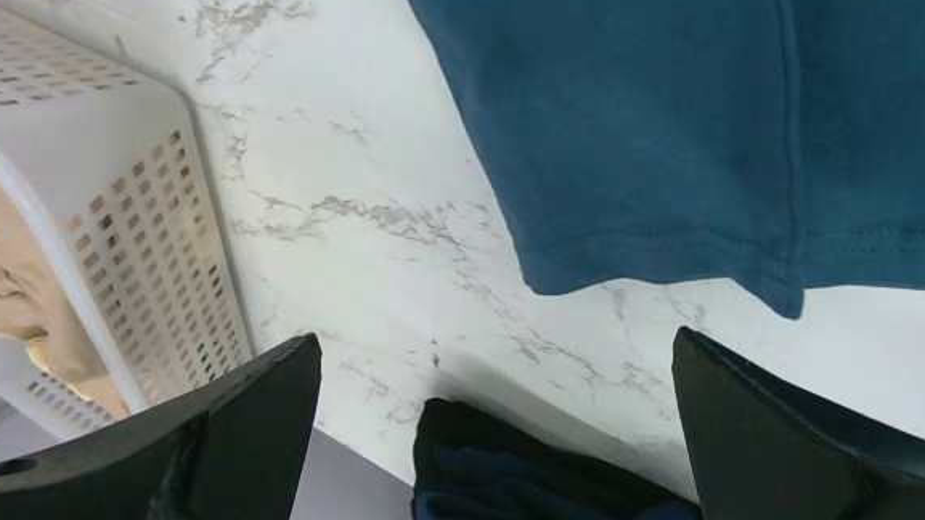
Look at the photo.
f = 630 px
Does sliding the medium teal-blue soft fabric t-shirt seen at <668, 56> across to the white slotted plastic basket seen at <130, 223> bring it closer to the camera or take it farther from the camera?
Answer:
farther
Taking the medium teal-blue soft fabric t-shirt seen at <668, 56> as the fixed target, in which direction, right or left, must the white slotted plastic basket seen at <130, 223> travel within the frame?
Answer:
right
What vertical direction in the picture is the white slotted plastic basket seen at <130, 223> from the medium teal-blue soft fabric t-shirt seen at <668, 56>, up or down?
Answer:
down
